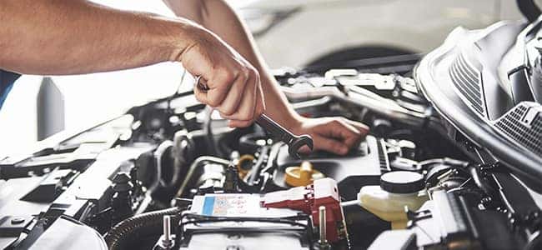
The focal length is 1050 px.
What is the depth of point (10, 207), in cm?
161.1
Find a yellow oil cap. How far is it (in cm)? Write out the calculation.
Pixel: (302, 175)
Endpoints: (284, 177), (323, 173)
Size in the image = sqrt((323 - 284)^2 + (177 - 173)^2) = 39 px
Real size: about 6.5 cm
Distance from the camera = focal length * real size / size in the image = 1050 * 6.5 / 39 = 175.0 cm
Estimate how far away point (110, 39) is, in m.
1.48
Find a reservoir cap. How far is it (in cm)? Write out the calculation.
Pixel: (402, 182)
Endpoints: (380, 182), (424, 182)
Size in the image = 424 - 380 = 44 px
Real size: about 6.7 cm
Distance from the camera = focal length * real size / size in the image = 1050 * 6.7 / 44 = 159.9 cm
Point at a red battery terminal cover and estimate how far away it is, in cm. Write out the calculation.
Pixel: (313, 203)
Endpoints: (268, 192), (343, 216)
Size in the image = sqrt((343 - 268)^2 + (216 - 192)^2) = 79 px
Real size: about 11.4 cm
Distance from the camera = focal length * real size / size in the image = 1050 * 11.4 / 79 = 151.5 cm
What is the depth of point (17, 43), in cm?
143.8
